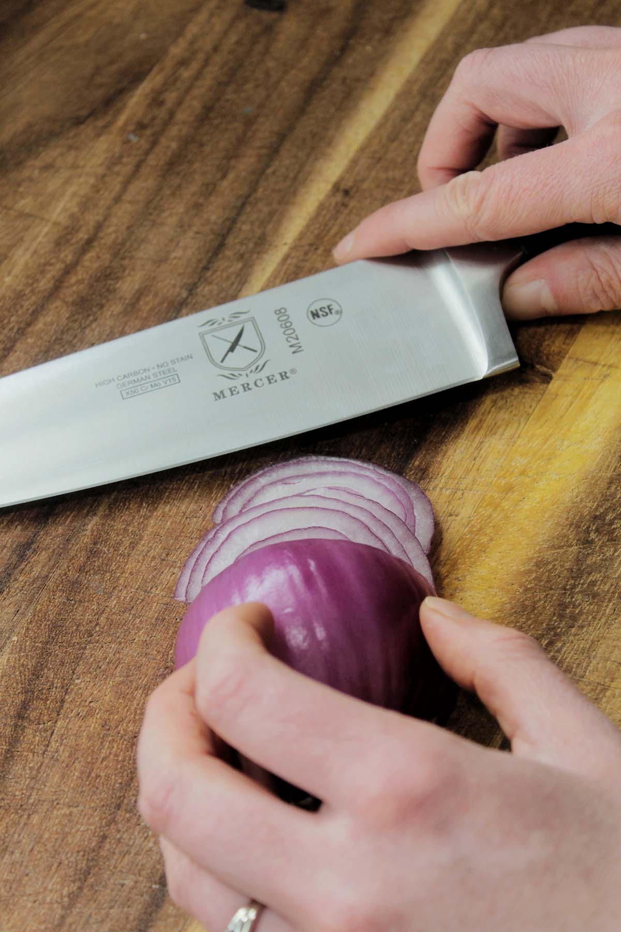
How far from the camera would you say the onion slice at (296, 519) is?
Roughly 16.0 inches.

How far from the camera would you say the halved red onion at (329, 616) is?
Roughly 13.9 inches.

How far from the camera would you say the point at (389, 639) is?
Roughly 14.1 inches.

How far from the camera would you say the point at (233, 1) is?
Roughly 22.6 inches.

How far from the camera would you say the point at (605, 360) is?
Roughly 18.1 inches.

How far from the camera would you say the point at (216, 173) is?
Roughly 20.5 inches.

